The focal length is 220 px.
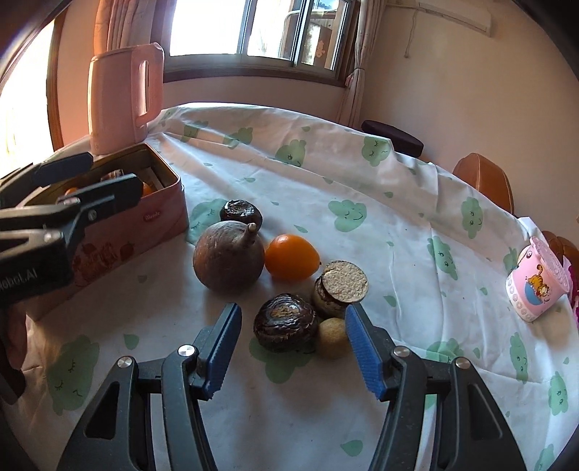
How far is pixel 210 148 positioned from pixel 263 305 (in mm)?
270

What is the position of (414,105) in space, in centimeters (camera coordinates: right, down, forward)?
(121.8, -142.7, 162.0)

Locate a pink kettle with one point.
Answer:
[123, 98]

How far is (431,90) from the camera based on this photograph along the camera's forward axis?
141.1cm

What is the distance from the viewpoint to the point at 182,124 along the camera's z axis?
1.071ft

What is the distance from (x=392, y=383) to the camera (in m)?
0.061

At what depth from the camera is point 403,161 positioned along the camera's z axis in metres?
0.274

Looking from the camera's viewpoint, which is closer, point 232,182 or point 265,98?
point 232,182

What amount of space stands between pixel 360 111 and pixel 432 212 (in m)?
2.349

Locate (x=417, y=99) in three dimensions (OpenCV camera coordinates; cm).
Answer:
(124.3, -147.9, 156.2)

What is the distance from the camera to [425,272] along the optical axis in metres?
0.190

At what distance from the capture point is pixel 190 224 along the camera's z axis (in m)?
0.190

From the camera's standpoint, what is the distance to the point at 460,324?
15.0 cm

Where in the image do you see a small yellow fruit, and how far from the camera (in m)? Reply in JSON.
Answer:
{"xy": [333, 337], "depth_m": 0.116}

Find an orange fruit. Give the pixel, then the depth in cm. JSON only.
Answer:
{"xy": [291, 257], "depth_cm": 15.2}

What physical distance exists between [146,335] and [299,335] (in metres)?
0.099

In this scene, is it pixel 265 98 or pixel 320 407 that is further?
pixel 265 98

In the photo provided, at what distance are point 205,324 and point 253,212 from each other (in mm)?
100

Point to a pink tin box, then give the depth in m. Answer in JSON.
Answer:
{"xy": [119, 235], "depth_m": 0.129}

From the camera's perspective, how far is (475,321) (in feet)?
0.510

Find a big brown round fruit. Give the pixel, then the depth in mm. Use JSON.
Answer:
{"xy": [228, 255], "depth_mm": 125}

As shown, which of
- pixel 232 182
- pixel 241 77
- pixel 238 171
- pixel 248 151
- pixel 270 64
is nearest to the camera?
pixel 232 182

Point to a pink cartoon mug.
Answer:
[537, 288]
